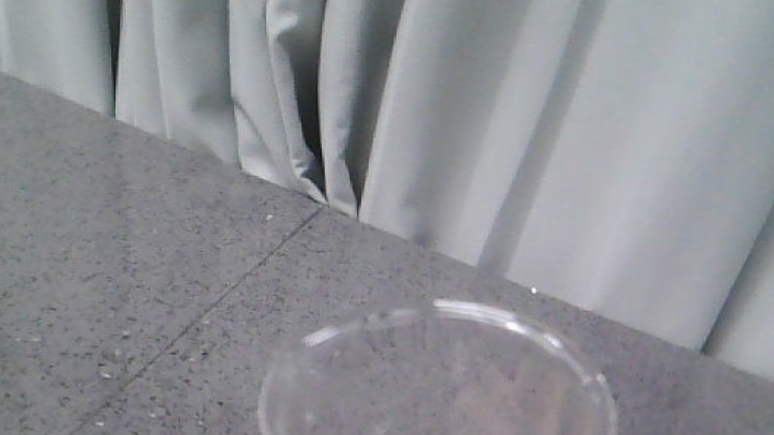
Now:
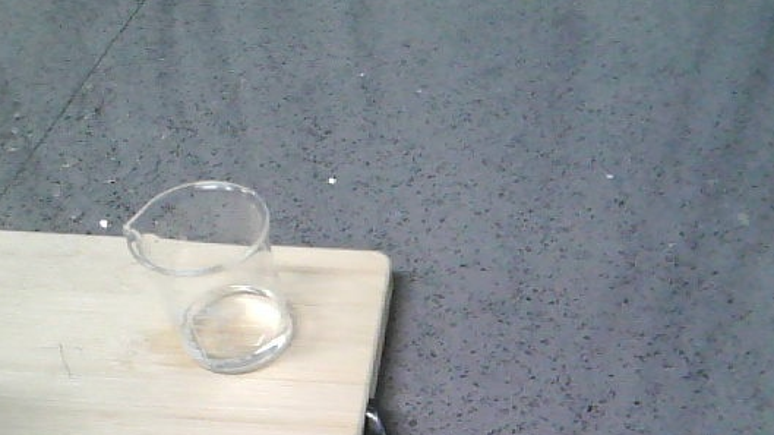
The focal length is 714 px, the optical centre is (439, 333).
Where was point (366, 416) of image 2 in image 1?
out of view
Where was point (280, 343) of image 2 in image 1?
out of view
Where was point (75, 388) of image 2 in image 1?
out of view
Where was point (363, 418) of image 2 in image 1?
out of view
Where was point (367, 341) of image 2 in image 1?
out of view
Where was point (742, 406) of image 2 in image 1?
out of view
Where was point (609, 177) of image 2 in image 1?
out of view
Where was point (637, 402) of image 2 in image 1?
out of view
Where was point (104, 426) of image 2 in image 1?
out of view
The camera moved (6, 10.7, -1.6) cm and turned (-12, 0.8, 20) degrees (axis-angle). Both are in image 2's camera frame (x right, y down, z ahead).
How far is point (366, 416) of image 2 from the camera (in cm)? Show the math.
In image 1: out of view, so can't triangulate
Depth by eye ≈ 27.3 cm
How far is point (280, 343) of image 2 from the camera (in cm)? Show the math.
In image 1: out of view, so can't triangulate
Depth by eye ≈ 28.9 cm
